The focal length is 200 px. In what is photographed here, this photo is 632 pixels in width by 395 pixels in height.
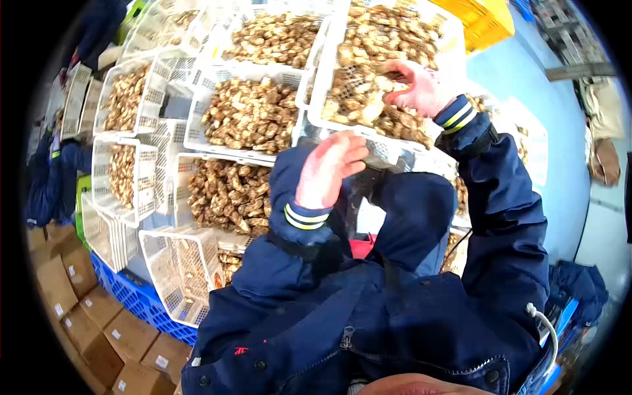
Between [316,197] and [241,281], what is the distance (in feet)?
0.604

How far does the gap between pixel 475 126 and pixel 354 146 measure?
0.646ft

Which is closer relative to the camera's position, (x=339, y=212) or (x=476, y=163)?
(x=476, y=163)

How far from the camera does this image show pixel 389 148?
0.743m

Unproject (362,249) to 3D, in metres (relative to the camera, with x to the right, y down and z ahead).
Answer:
(0.119, 0.196, 0.737)

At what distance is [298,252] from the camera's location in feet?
0.961

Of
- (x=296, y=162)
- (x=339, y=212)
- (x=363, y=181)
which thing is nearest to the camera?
(x=296, y=162)

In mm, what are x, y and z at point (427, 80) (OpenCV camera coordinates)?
(133, -163, 223)

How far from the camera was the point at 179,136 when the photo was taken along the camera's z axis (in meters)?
0.649

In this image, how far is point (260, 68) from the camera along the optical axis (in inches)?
24.79

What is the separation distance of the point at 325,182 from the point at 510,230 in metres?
0.289

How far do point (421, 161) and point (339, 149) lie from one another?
0.739m

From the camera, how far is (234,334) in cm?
20.1

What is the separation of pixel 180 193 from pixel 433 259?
963mm

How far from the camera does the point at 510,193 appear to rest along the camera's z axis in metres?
0.196

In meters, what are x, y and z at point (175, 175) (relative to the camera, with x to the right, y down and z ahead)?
(-0.640, -0.090, 0.647)

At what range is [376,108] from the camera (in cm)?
29.8

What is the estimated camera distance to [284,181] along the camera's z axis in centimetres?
37.7

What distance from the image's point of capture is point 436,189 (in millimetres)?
407

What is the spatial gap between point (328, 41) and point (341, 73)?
0.122 meters

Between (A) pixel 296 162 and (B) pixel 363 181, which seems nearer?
(A) pixel 296 162

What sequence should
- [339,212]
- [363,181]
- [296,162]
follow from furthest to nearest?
[363,181], [339,212], [296,162]
